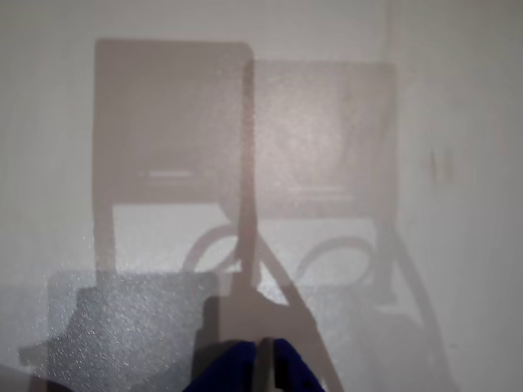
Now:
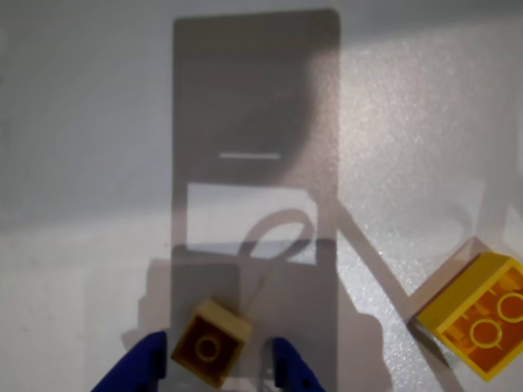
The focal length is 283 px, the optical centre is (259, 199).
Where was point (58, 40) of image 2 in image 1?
out of view
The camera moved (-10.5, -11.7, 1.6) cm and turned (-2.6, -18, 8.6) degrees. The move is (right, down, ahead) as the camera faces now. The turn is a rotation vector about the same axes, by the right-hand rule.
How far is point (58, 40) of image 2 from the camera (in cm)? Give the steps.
In image 1: out of view, so can't triangulate
Depth ≈ 14.2 cm
